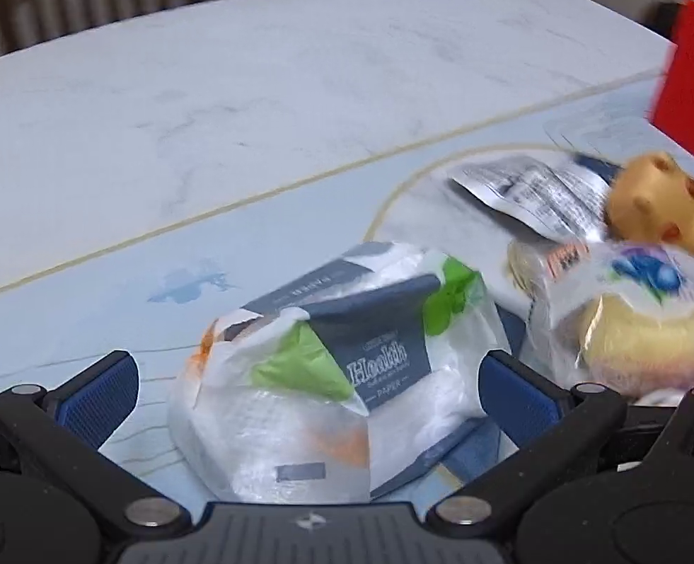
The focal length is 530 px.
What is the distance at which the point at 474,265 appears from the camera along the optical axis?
0.248 m

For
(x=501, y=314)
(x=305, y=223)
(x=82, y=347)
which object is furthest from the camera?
(x=305, y=223)

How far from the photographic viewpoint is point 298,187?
27.8cm

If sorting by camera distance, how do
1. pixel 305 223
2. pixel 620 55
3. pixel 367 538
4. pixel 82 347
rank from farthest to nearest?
pixel 620 55
pixel 305 223
pixel 82 347
pixel 367 538

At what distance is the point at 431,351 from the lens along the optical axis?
181 mm

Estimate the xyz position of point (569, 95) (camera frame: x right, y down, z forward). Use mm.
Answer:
(179, -143, 375)

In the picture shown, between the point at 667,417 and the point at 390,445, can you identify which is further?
the point at 390,445

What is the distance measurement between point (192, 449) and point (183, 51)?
13.52 inches

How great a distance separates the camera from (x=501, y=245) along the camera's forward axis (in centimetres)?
25.8

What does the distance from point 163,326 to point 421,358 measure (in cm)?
10.8

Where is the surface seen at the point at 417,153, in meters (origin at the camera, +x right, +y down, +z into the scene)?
(0.042, -0.075, 0.304)

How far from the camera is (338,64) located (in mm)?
379

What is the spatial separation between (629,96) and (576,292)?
30.0 cm

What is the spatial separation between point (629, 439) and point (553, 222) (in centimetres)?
18.2

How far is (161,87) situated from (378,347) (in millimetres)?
279

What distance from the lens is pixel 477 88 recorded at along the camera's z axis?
368 mm

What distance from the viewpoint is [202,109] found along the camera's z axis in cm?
32.7

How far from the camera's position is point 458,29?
44.5 cm

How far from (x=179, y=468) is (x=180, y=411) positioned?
0.113 ft

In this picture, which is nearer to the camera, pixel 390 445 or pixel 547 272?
pixel 390 445

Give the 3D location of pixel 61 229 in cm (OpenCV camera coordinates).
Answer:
(-14.8, -2.5, 24.6)

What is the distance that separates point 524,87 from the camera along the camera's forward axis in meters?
0.376

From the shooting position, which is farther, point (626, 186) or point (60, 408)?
point (626, 186)
